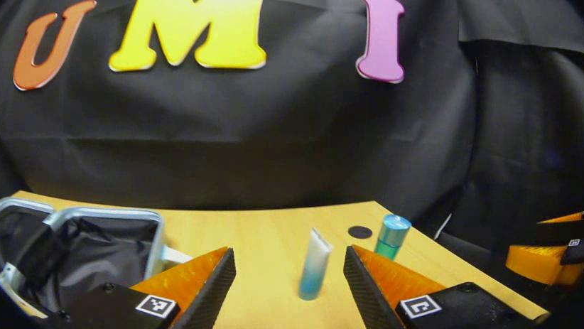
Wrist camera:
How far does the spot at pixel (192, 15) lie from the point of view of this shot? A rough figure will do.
Roughly 36 cm.
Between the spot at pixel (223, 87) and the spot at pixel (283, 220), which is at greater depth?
The spot at pixel (283, 220).
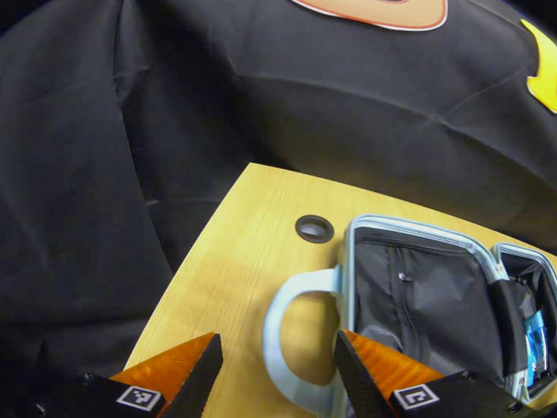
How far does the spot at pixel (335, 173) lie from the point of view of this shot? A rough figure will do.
Roughly 42 cm.
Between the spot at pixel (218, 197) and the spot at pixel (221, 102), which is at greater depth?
The spot at pixel (218, 197).
